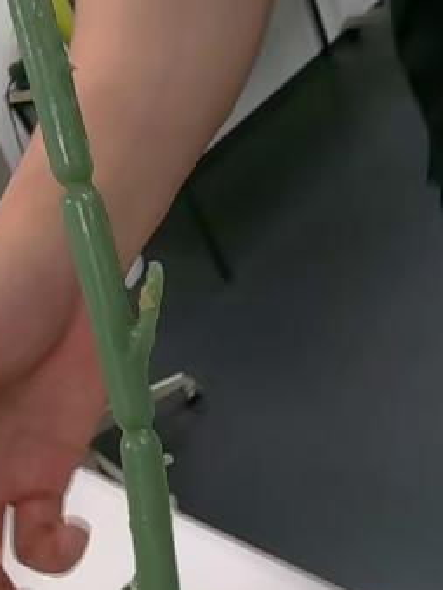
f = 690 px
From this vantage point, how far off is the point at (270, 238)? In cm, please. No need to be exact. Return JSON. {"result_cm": 248}
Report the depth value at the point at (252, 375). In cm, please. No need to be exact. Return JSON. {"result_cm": 190}
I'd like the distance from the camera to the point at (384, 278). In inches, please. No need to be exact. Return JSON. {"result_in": 80}
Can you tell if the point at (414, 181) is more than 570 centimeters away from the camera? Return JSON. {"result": false}
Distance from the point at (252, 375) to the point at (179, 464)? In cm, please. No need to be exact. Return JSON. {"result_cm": 33}
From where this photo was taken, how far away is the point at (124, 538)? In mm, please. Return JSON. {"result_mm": 545}
